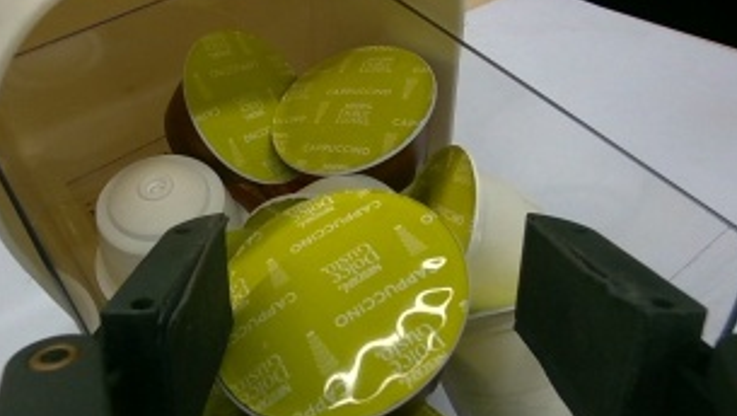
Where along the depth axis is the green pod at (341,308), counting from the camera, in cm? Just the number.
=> 9.0
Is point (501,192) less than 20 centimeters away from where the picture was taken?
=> Yes.
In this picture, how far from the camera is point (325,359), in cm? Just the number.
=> 8.6
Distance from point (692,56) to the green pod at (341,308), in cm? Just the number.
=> 46.3
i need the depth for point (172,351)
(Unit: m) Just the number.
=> 0.068
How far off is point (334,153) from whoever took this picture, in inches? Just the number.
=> 5.9
